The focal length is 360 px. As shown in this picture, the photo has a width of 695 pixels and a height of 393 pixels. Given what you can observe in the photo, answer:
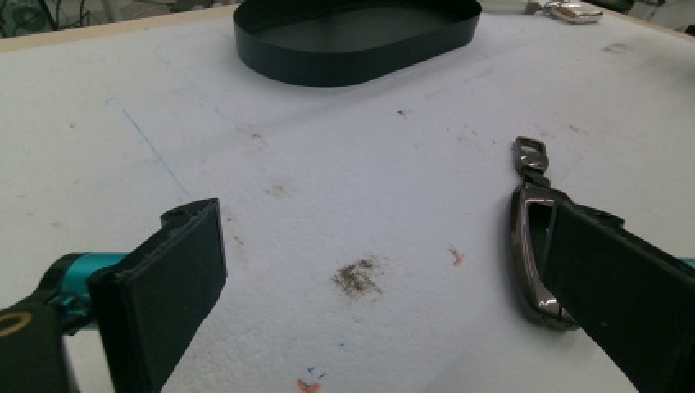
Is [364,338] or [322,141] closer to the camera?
[364,338]

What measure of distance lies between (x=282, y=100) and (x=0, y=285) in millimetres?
200

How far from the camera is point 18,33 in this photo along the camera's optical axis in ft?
3.988

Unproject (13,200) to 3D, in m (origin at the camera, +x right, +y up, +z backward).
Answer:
(-0.179, -0.002, -0.190)

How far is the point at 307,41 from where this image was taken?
36.0 cm

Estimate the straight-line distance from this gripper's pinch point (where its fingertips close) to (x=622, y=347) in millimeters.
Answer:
66

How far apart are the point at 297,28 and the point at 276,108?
15.5 centimetres

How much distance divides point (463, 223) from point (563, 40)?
1.280 ft

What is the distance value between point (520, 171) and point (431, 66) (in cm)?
16.3

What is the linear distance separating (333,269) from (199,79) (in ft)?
0.693

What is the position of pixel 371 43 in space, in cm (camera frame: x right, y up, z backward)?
(2.5, 16.2, -37.4)

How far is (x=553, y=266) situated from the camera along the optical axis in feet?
0.305

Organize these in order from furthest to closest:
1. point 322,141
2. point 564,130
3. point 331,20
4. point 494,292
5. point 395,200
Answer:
point 331,20 > point 564,130 > point 322,141 > point 395,200 > point 494,292

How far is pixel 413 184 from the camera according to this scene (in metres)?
0.229

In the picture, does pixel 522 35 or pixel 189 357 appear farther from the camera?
pixel 522 35

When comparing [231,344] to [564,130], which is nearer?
[231,344]

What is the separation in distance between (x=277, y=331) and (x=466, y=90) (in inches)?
10.64

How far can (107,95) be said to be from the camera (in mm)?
266

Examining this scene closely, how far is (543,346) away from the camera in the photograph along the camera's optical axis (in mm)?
161

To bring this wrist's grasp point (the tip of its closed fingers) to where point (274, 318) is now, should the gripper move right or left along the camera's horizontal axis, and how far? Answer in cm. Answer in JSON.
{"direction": "left", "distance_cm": 4.2}

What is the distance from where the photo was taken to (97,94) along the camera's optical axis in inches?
10.50

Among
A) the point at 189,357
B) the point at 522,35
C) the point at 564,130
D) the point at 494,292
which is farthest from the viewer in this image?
the point at 522,35

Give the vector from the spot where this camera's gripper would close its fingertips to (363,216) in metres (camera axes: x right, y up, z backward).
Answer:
(-0.001, -0.004, -0.092)

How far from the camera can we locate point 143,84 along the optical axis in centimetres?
28.1

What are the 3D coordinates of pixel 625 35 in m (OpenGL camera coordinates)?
(0.389, 0.227, -0.495)

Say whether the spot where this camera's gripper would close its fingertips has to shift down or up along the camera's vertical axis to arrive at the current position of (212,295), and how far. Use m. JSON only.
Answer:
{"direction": "down", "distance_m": 0.017}

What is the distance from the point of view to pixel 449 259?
0.190 meters
